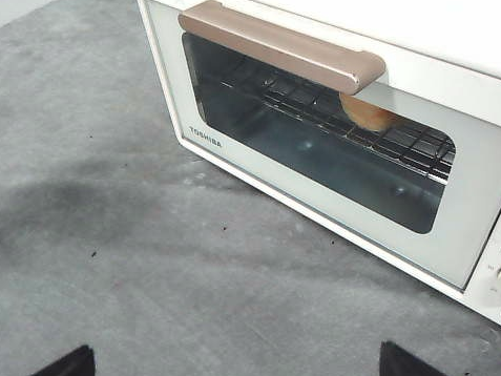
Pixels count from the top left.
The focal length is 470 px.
**In the camera view, is neither 'the gripper is right of the bread at <357, 110>' nor 'the bread at <357, 110> is left of the gripper' false?**
No

**If this photo were rotated a quarter turn clockwise, which part would the handle at <346, 70> end up in, top or bottom?**
Bottom

**Sliding the handle at <346, 70> straight sideways out of the frame, which way is the longer trip, right or left?**
Left

